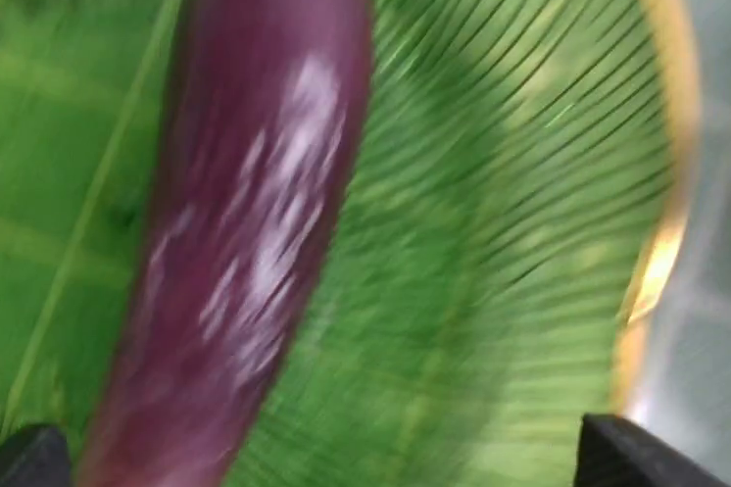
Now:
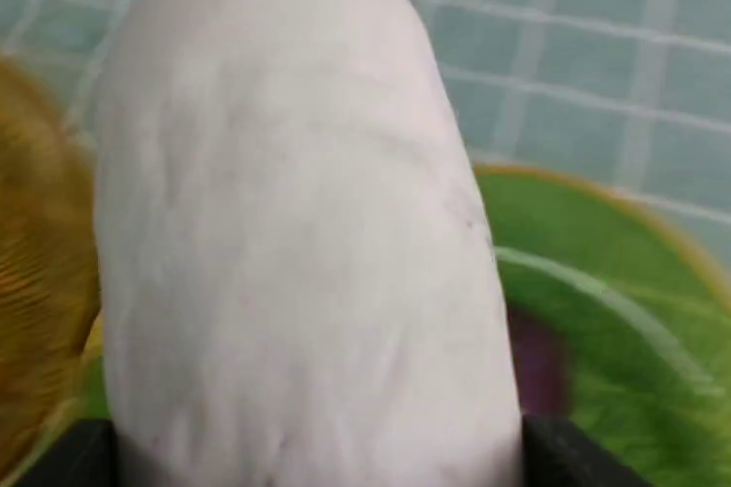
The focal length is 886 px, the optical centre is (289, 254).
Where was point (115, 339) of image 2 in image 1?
moved
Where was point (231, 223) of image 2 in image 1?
moved
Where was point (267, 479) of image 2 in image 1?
moved
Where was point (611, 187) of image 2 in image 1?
out of view
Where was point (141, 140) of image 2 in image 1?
moved
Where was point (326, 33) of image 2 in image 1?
out of view
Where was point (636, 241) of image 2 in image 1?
out of view
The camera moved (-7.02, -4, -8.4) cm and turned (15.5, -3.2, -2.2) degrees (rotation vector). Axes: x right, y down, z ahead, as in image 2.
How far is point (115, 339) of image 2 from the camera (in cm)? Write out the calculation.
Same point in image 1: it moved, so can't triangulate
Depth ≈ 10.7 cm
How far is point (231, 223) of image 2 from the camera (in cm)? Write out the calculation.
Same point in image 1: it moved, so can't triangulate
Depth ≈ 10.0 cm
